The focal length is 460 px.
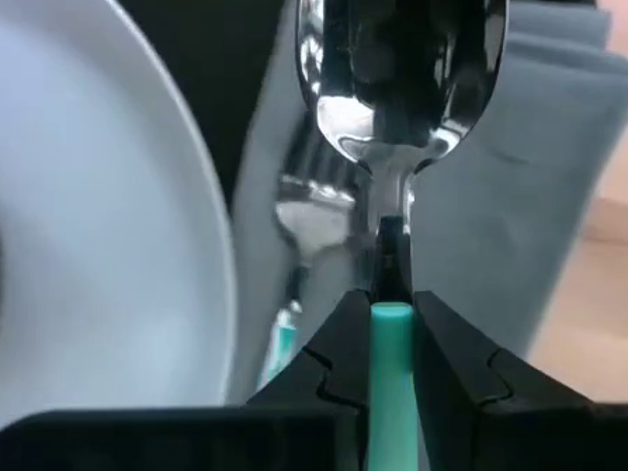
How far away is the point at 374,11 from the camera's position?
0.291ft

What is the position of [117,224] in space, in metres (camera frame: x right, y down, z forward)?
(-0.067, -0.004, 0.163)

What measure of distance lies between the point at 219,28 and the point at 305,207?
0.222ft

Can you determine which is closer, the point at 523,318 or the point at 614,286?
the point at 523,318

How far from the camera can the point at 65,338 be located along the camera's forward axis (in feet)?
0.552

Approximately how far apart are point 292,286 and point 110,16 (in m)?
0.099

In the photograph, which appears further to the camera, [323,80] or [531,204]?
[531,204]

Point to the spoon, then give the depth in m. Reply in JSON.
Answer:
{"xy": [398, 73], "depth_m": 0.092}

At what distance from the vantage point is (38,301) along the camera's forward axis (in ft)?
0.545

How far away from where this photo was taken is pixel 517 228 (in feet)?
0.479

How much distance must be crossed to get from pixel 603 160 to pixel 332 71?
0.097m

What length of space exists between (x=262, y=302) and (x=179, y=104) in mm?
70

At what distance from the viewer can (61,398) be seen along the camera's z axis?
0.171m

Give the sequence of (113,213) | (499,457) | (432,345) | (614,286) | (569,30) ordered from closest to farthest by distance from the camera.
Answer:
(499,457) → (432,345) → (569,30) → (113,213) → (614,286)

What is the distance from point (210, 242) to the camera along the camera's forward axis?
154mm

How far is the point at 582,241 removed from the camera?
18.0 cm

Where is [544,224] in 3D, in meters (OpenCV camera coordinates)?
(0.076, -0.004, 0.143)

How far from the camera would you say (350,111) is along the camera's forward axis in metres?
0.094
